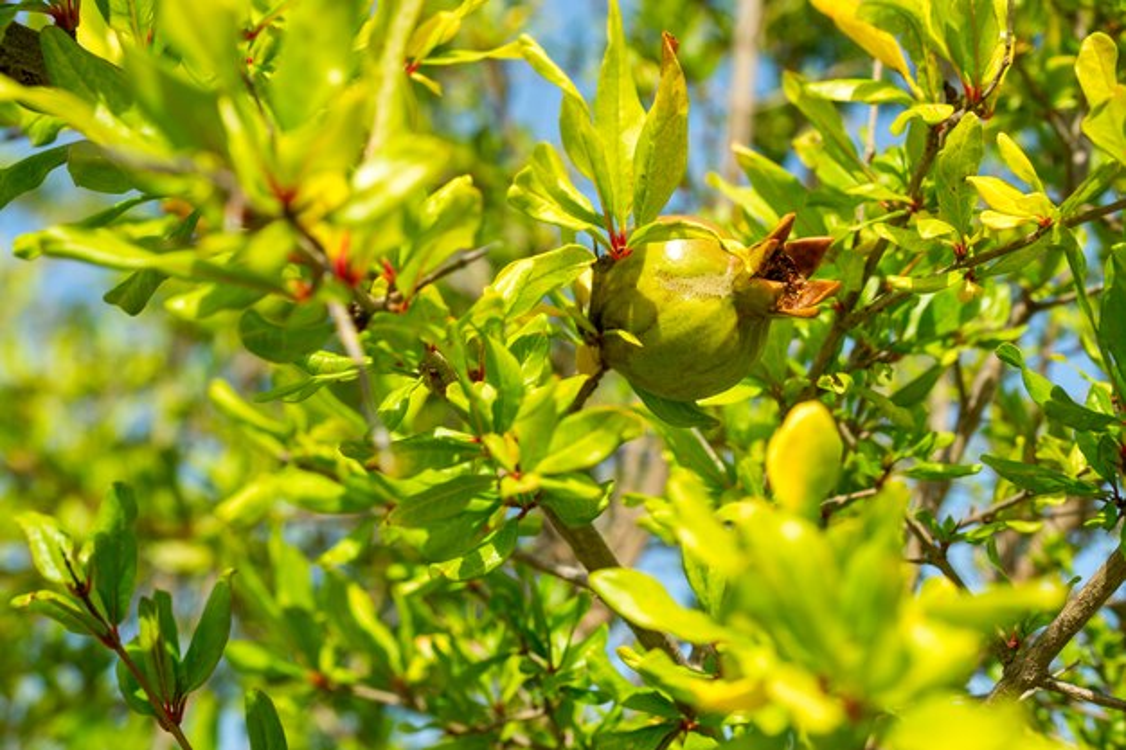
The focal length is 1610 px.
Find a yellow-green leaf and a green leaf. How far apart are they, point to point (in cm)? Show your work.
Yellow-green leaf: at (804, 459), depth ≈ 37.4 cm
Green leaf: at (132, 254), depth ≈ 38.3 cm
Offset across the image ≈ 16.6 cm
Depth offset = 38.3 − 37.4 = 0.9 cm
Total distance = √(offset across the image² + depth offset²) = √(16.6² + 0.9²) = 16.6 cm
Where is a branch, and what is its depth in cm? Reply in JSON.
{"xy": [603, 560], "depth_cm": 55.0}
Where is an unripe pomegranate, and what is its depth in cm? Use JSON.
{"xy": [700, 308], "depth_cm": 50.2}
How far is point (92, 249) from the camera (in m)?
0.383
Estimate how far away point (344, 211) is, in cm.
36.5
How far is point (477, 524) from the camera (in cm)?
48.3
